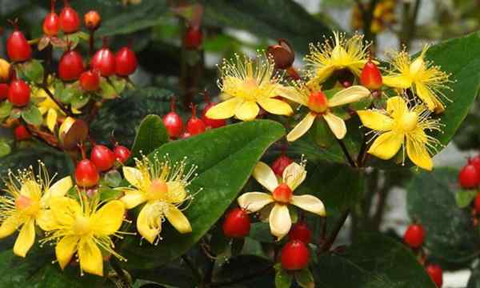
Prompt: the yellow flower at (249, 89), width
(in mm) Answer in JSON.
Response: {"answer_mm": 27}

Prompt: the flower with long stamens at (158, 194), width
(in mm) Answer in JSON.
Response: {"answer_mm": 25}

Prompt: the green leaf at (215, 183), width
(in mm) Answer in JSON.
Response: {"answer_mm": 27}

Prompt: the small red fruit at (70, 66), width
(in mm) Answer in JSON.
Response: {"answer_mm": 9}

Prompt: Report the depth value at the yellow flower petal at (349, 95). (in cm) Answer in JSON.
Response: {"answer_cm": 40.3}

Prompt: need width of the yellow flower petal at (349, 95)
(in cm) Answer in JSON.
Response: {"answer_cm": 0.5}

